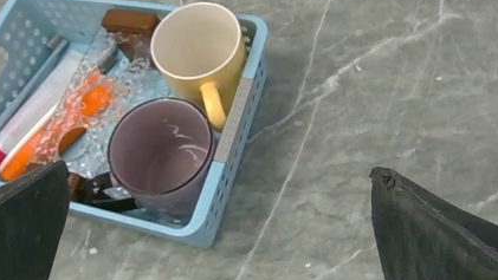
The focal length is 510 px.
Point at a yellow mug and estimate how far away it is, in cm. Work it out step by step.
Position in the image: (195, 49)
Edges: (163, 19), (238, 82)
Span in the image = sqrt((238 - 163)**2 + (82 - 19)**2) = 98 px
Actual span ~ 9.0 cm
Depth = focal length * actual span / span in the image = 510 * 9.0 / 98 = 46.8 cm
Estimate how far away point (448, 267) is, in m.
0.09
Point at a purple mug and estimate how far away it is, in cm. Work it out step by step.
Position in the image: (161, 144)
Edges: (141, 206), (177, 100)
Span in the image = sqrt((177 - 141)**2 + (206 - 100)**2) = 112 px
Actual span ~ 9.5 cm
Depth = focal length * actual span / span in the image = 510 * 9.5 / 112 = 43.3 cm
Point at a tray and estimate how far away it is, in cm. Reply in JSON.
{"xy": [39, 14], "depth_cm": 57.6}
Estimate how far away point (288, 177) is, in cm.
48.0
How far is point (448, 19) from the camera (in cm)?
52.4
